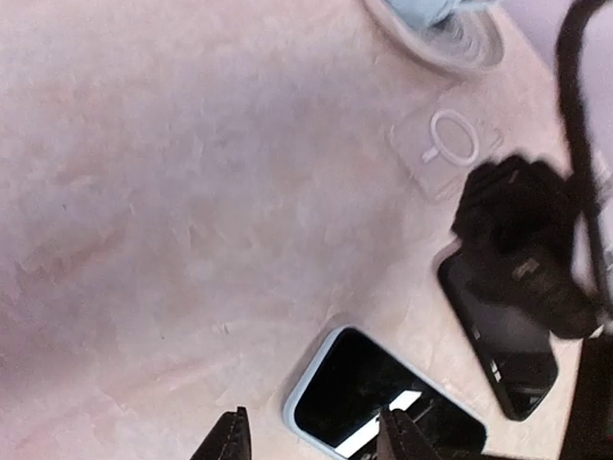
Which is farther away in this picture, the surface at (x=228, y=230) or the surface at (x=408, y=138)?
The surface at (x=408, y=138)
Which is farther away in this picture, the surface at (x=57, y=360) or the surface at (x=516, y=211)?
The surface at (x=57, y=360)
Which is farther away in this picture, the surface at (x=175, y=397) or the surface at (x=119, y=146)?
The surface at (x=119, y=146)
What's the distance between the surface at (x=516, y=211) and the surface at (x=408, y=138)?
Around 25.0 centimeters
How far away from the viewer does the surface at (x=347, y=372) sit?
Around 23.5 centimeters
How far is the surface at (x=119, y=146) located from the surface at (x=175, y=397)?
Around 15.7 centimeters
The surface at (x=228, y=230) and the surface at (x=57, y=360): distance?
Around 12.9 centimeters
